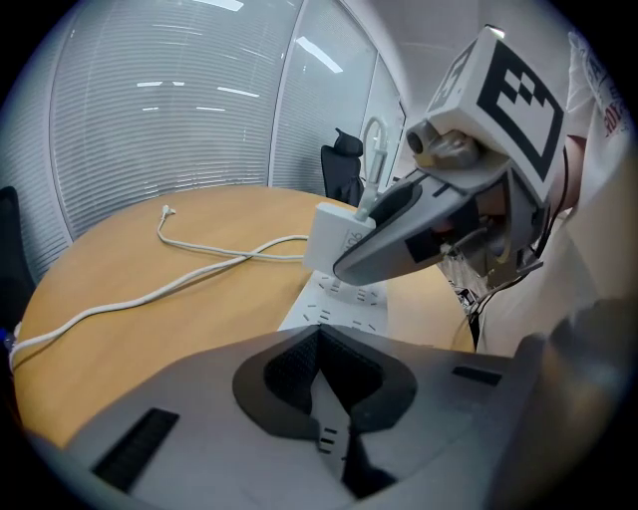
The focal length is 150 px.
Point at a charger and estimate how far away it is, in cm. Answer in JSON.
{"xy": [337, 231], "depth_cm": 11.3}
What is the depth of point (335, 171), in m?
0.96
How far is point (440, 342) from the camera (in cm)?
12.6
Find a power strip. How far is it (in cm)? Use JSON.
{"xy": [326, 300], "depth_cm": 13.4}
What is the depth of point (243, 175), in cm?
71.8
